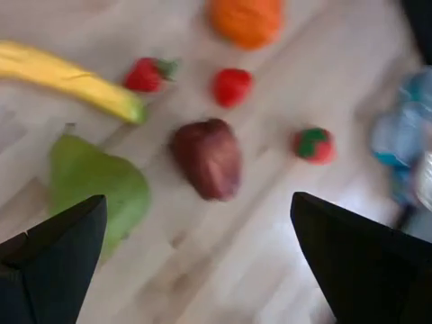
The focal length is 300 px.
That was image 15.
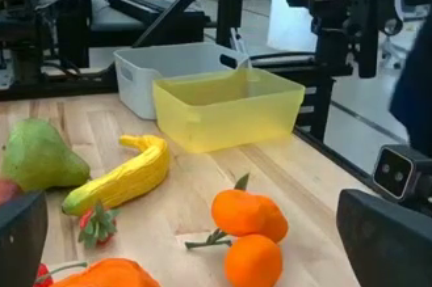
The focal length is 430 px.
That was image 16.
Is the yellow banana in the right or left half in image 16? left
